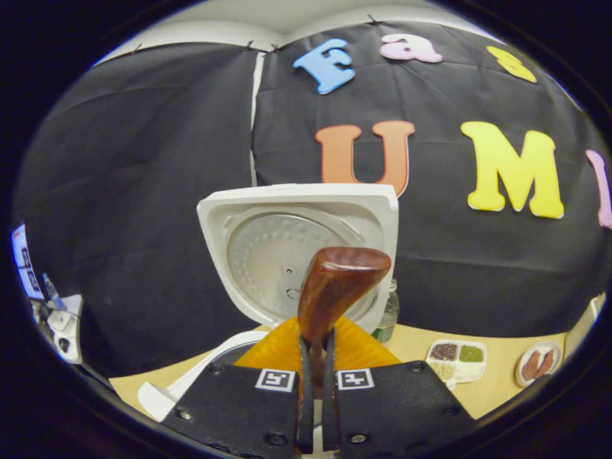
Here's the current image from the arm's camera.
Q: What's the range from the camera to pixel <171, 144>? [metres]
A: 0.652
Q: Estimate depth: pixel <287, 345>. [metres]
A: 0.096
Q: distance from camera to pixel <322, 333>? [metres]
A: 0.098
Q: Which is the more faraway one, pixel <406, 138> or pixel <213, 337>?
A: pixel <213, 337>
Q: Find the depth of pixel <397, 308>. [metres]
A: 0.321
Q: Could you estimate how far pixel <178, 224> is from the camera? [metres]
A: 0.707
